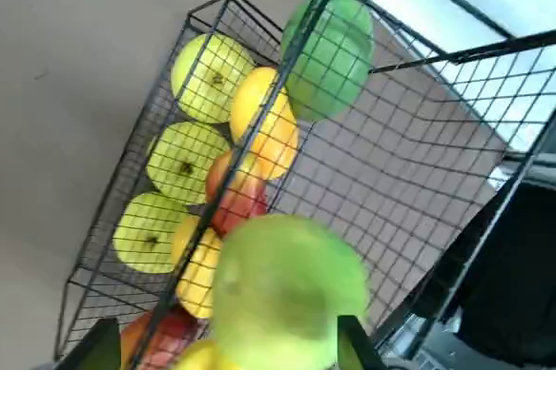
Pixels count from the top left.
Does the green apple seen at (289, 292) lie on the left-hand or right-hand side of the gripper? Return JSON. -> {"answer": "right"}
